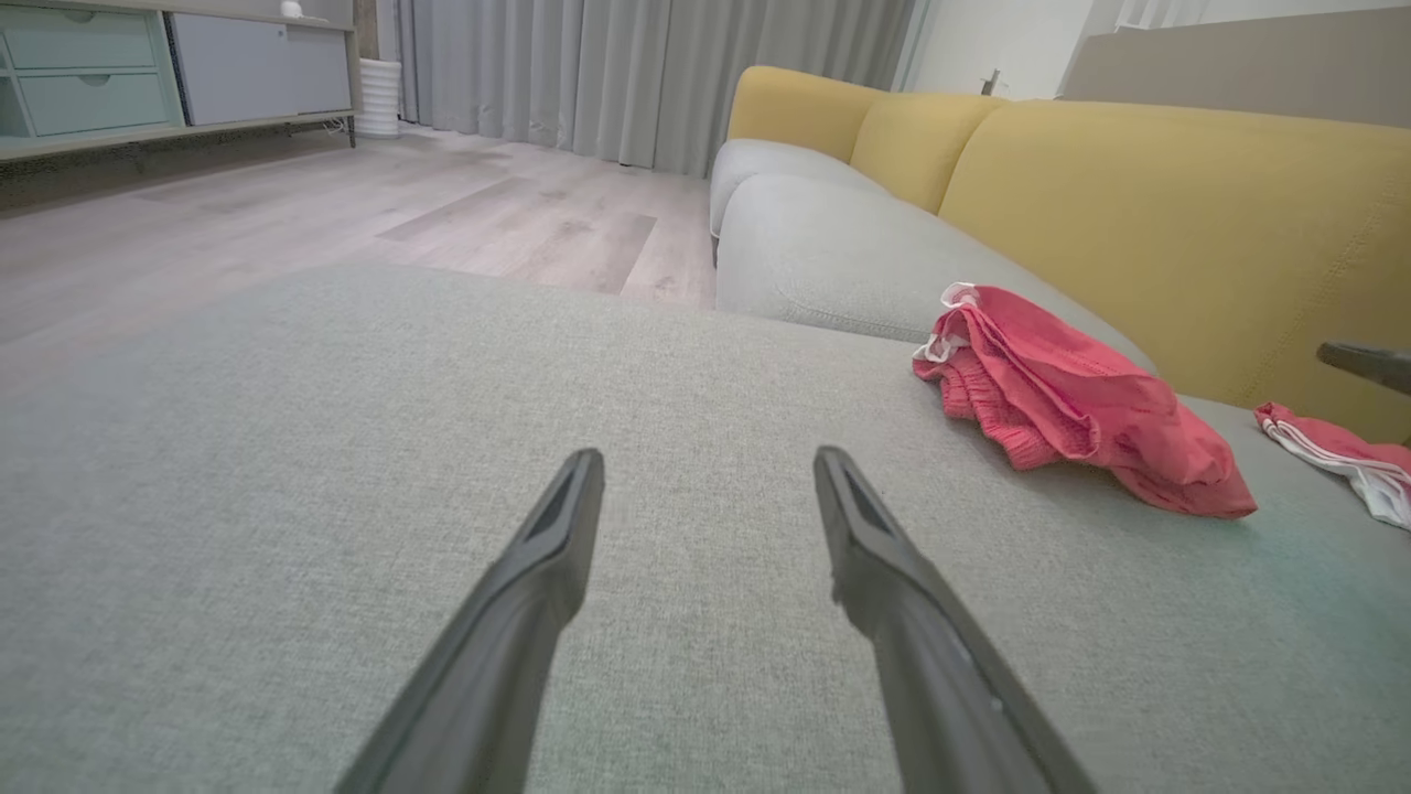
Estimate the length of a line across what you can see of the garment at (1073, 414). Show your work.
Real size ≈ 19.9 cm
Edges: (933, 333), (1246, 514)
Apparent size = sqrt((1246 - 933)^2 + (514 - 333)^2) = 362 px
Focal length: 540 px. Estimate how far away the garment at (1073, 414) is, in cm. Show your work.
Depth = focal length * real size / apparent size = 540 * 19.9 / 362 = 29.7 cm
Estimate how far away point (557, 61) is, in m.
3.231
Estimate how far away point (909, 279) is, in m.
0.728
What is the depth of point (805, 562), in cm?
21.9
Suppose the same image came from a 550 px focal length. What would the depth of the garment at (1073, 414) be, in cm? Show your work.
Depth = focal length * real size / apparent size = 550 * 19.9 / 362 = 30.2 cm
